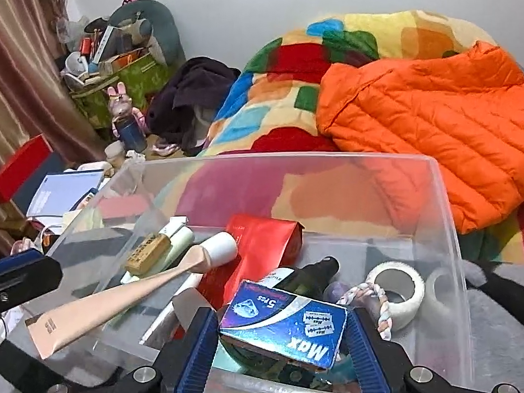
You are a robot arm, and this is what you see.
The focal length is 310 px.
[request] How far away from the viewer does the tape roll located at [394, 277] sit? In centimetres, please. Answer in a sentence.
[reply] The range from the camera to the tape roll located at [394, 277] is 18.1 cm.
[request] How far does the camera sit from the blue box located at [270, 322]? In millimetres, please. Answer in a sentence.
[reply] Along the camera's viewing axis, the blue box located at [270, 322] is 118 mm out.
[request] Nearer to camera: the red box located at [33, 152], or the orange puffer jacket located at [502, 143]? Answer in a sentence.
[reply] Comparing how far the red box located at [33, 152] and the orange puffer jacket located at [502, 143] are from the camera, the nearer is the orange puffer jacket.
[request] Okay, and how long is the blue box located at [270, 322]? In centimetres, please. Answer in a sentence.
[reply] The overall length of the blue box located at [270, 322] works out to 4.7 cm.
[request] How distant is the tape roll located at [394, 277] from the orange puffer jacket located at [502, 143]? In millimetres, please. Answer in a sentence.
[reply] The orange puffer jacket located at [502, 143] and the tape roll located at [394, 277] are 293 mm apart.
